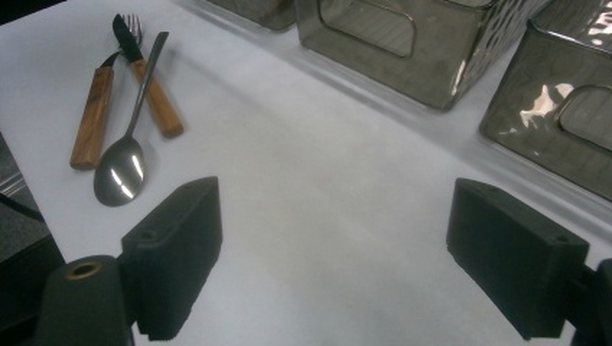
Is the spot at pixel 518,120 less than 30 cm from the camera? Yes.
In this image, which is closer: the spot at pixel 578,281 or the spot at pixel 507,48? The spot at pixel 578,281.
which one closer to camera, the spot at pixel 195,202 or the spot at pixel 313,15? The spot at pixel 195,202.
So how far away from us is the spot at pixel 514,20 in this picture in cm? About 22 cm.
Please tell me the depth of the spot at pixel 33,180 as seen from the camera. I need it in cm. About 23 cm.
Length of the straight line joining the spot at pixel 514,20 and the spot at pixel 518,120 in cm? About 9 cm.
